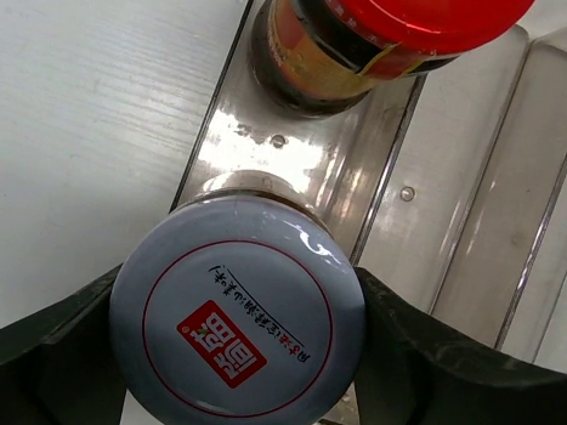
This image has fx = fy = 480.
Point to the grey-capped jar, then give the depth in mm. Write None for anything that's not in the picture.
=> (236, 328), 109 mm
Estimate depth: the spot at (241, 55). In mm, please. Digits only.
=> 248
What depth does the camera see the spot at (47, 112) at? In mm, please. Digits only.
=> 231
